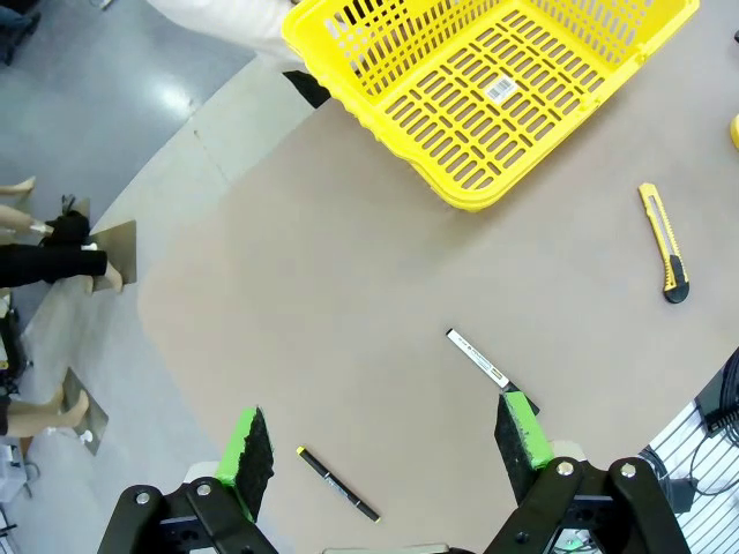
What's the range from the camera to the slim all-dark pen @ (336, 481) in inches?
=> 18.5 inches.
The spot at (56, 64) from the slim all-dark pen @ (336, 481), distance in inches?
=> 129.1 inches.
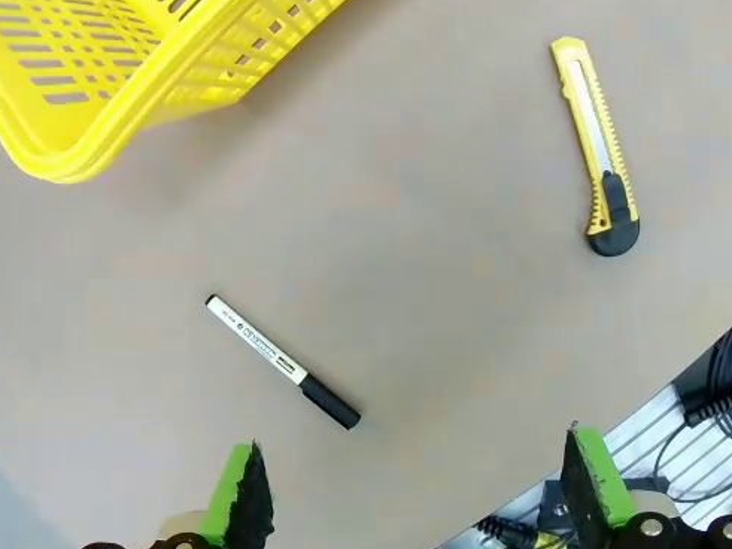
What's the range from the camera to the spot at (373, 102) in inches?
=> 13.2 inches.
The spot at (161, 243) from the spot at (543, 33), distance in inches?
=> 11.8 inches.
